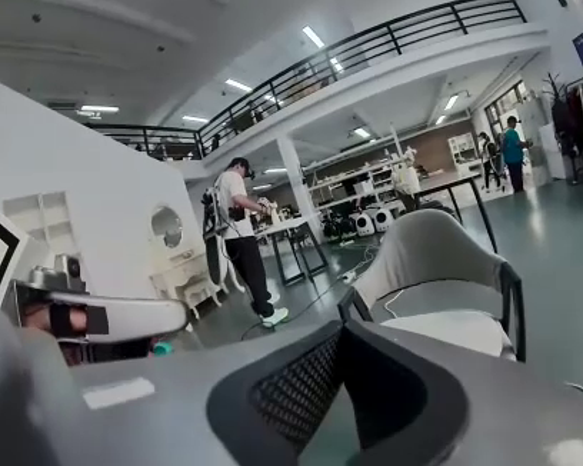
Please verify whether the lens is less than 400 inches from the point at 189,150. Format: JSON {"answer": true}
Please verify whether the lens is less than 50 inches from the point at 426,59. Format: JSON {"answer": false}
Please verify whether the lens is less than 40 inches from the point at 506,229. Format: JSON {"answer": false}
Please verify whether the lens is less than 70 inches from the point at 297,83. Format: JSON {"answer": false}
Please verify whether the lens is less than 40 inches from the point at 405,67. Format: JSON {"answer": false}
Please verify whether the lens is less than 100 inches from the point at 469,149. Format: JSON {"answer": false}
